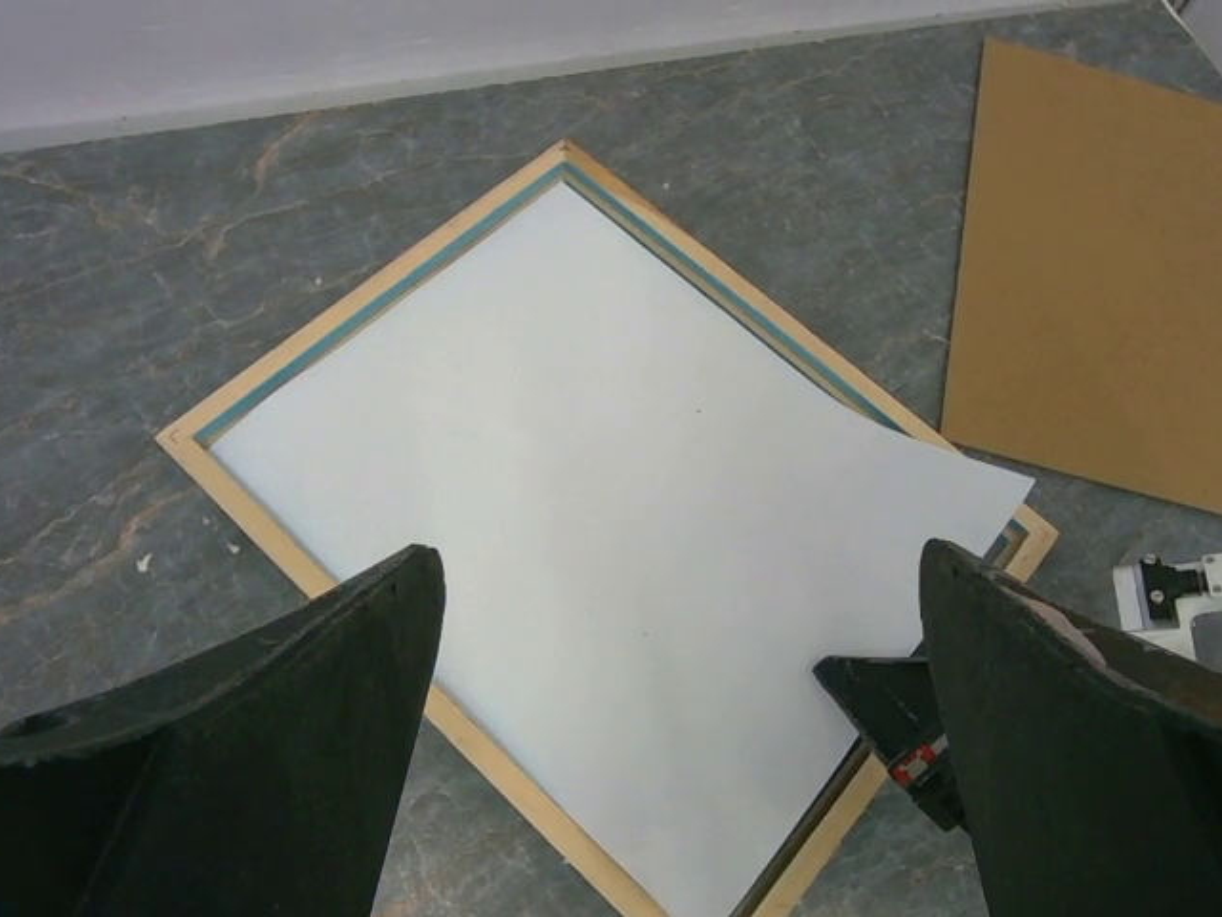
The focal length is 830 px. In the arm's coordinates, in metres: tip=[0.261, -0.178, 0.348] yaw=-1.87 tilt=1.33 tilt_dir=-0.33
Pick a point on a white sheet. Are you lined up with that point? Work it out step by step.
White sheet: pixel (554, 425)
Where the gripper would land if lowered vertically: (614, 760)
Error right in the image ~ -0.045 m
Error up in the image ~ 0.202 m
Image right, in the arm's axes = (cos(yaw), sin(yaw)) = (cos(-1.87), sin(-1.87)) = (-0.295, -0.956)
Image up, in the arm's axes = (-sin(yaw), cos(yaw)) = (0.956, -0.295)
Move = error right * image right + error up * image up = -0.045 * (-0.295, -0.956) + 0.202 * (0.956, -0.295) = (0.206, -0.017) m
Goal = tip + move = (0.261, -0.178) + (0.206, -0.017) = (0.467, -0.195) m
Length of the move = sqrt(0.206**2 + (-0.017)**2) = 0.207 m
Lined up (within 0.02 m)? 0.207 >= 0.02, so no
